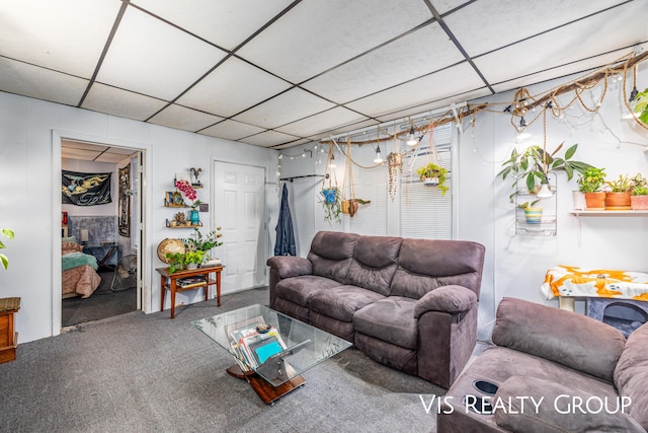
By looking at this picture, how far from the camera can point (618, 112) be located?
2199 millimetres

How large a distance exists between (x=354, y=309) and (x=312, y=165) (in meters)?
2.64

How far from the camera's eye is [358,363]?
2477 mm

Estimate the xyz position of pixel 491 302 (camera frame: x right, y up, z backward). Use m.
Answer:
(1.66, -0.85, -2.83)

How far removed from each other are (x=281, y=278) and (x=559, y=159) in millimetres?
2998

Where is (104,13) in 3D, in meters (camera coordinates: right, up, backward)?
(-1.26, 1.16, -1.64)

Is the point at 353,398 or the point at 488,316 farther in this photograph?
the point at 488,316

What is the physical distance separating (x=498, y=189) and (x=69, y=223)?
7.57m

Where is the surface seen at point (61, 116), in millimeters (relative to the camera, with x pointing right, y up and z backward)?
(-2821, 1076, -3068)

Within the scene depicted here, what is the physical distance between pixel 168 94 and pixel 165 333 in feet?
8.11

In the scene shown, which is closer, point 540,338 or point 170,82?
point 540,338

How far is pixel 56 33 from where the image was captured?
5.95ft

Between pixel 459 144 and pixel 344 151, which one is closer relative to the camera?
pixel 459 144

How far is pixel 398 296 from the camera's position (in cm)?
294

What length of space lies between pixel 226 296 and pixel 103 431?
271 cm

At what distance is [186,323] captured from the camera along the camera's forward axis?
132 inches

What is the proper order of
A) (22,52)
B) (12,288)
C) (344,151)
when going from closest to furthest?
(22,52)
(12,288)
(344,151)

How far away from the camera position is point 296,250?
483cm

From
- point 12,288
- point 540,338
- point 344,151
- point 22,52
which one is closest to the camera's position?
point 540,338

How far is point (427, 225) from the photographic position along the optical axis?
3.29 m

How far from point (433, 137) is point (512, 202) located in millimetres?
1099

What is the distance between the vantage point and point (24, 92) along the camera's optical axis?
2.75 metres

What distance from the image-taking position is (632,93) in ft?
6.29
